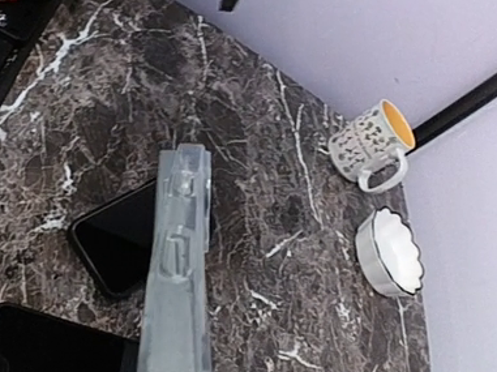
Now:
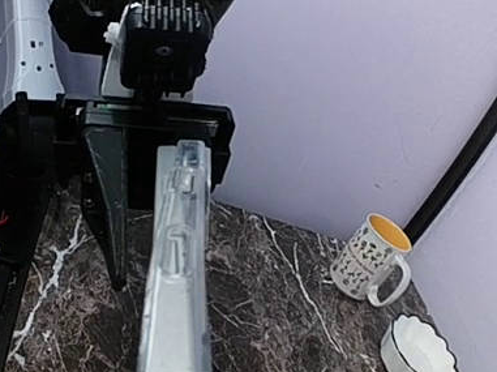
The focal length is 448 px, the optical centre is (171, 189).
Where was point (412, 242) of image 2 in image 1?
[417, 144]
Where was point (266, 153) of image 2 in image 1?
[297, 8]
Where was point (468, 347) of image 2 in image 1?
[436, 268]
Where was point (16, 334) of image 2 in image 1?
[3, 109]
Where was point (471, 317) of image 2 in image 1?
[447, 240]
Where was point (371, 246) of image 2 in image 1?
[376, 129]
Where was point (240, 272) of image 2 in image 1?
[242, 111]
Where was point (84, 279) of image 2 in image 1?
[85, 72]
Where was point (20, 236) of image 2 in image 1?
[30, 17]
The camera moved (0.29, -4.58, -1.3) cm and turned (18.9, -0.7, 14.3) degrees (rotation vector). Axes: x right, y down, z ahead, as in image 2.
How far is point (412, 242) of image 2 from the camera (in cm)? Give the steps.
In image 1: (417, 144)
Lens distortion: too large to triangulate
Depth ≈ 87.2 cm
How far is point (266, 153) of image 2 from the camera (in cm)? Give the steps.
In image 1: (297, 8)
Lens distortion: too large to triangulate
Depth ≈ 76.5 cm
